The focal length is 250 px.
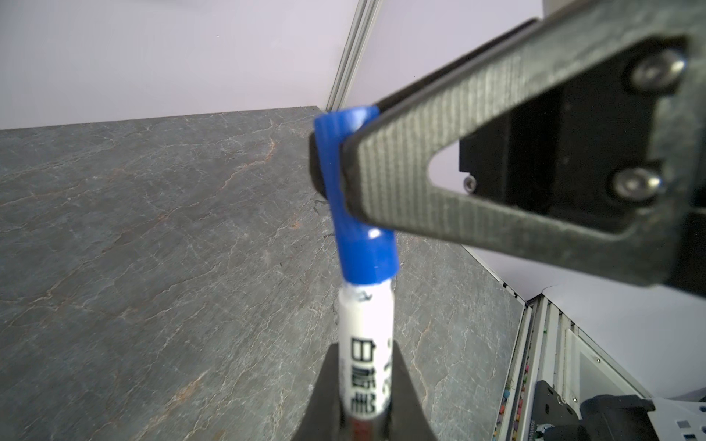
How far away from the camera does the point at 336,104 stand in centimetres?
74.3

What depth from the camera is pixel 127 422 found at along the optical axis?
0.215 metres

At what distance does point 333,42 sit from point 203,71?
1.046 ft

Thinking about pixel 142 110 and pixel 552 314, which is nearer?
pixel 142 110

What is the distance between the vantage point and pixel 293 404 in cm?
26.8

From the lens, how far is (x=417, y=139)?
0.150ft

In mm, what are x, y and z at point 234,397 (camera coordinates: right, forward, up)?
(-125, 252, -172)

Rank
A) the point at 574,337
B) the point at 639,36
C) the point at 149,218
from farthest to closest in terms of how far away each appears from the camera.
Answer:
1. the point at 574,337
2. the point at 149,218
3. the point at 639,36

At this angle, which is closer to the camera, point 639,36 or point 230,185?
point 639,36

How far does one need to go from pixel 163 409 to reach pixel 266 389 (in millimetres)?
90

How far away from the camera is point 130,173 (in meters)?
0.356

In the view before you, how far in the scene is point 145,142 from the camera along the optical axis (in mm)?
400

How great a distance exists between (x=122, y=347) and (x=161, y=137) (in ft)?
1.034

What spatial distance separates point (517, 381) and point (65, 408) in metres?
0.566

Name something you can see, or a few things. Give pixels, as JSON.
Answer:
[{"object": "blue cap", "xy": [362, 248]}]

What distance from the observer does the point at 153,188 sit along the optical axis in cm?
35.5

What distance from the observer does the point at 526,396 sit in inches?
15.62

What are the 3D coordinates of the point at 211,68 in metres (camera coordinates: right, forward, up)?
(-0.269, 0.457, 0.256)
